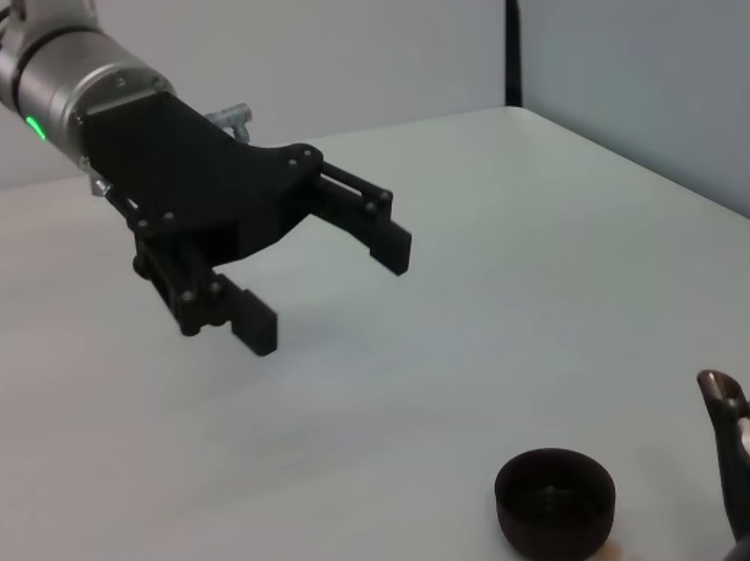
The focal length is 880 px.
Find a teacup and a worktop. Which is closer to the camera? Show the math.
Teacup: at (556, 502), depth ≈ 39.3 cm
Worktop: at (435, 350), depth ≈ 52.4 cm
Depths: 39.3 < 52.4
Closer to the camera: teacup
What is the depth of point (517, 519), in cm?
36.7
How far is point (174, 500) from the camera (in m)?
0.41
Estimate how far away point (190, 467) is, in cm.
43.1
